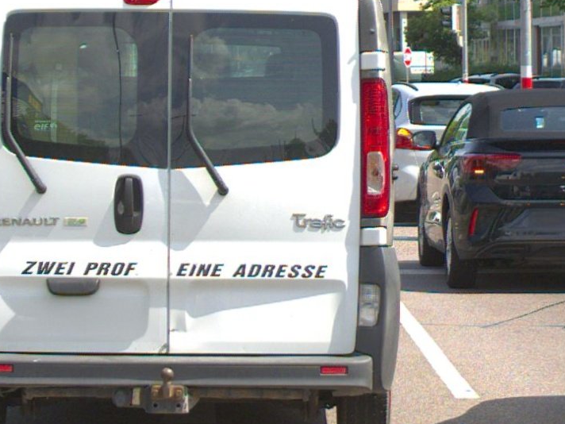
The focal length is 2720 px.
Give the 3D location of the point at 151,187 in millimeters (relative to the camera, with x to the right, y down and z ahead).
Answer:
(-503, -92, 10498)

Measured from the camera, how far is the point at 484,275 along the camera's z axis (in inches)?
793

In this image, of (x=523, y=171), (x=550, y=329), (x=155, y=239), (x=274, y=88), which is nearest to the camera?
(x=155, y=239)

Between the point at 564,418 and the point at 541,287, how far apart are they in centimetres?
804

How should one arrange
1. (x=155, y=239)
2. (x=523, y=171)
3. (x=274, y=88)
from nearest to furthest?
(x=155, y=239) < (x=274, y=88) < (x=523, y=171)

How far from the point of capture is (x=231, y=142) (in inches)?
414

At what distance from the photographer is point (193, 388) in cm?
1042

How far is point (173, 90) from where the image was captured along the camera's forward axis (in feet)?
34.5

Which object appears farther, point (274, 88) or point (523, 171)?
point (523, 171)

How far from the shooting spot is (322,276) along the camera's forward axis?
34.7 ft

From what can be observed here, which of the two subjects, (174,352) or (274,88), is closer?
(174,352)

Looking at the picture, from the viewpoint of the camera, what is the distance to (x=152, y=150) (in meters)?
10.6

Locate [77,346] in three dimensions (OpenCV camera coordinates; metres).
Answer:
(-0.79, 0.51, 10.52)

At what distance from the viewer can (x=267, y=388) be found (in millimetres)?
10426

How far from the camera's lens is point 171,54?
10600 millimetres

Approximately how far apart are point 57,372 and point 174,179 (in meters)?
0.87

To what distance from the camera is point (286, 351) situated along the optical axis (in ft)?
34.7

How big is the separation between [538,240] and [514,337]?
293cm

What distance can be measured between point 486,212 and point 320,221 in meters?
9.47

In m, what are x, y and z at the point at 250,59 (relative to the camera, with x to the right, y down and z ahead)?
(-0.13, -0.59, 10.57)

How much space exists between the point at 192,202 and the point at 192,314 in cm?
44

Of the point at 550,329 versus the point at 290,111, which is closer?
the point at 290,111

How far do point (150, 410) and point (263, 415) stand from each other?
3.43ft
